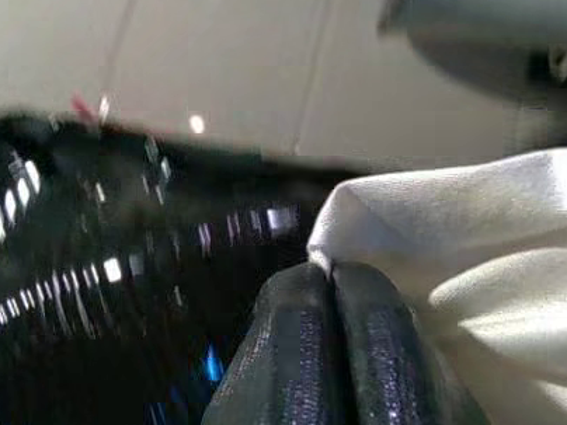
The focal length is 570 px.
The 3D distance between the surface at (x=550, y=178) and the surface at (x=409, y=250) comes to 2.6 cm.
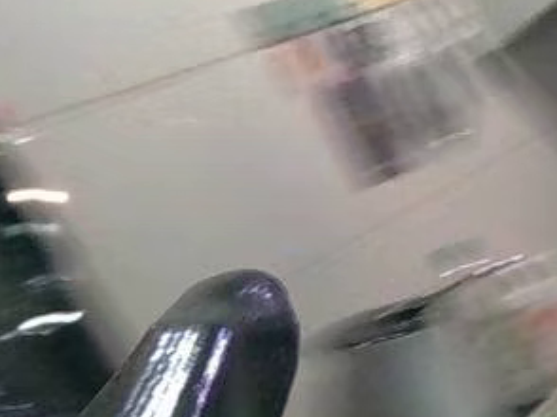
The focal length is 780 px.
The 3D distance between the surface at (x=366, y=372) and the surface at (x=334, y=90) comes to 36.1 cm.
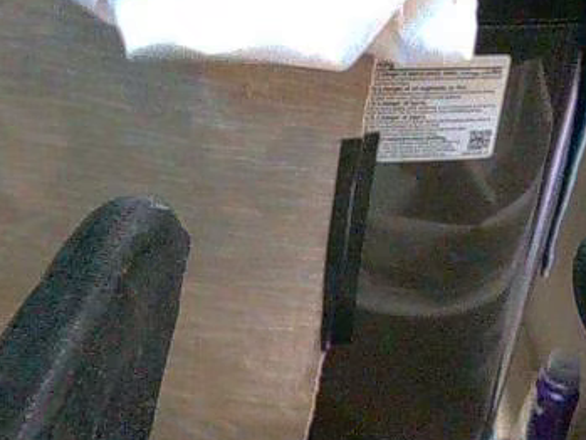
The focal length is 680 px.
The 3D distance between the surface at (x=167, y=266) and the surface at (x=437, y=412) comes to 37.0 cm.
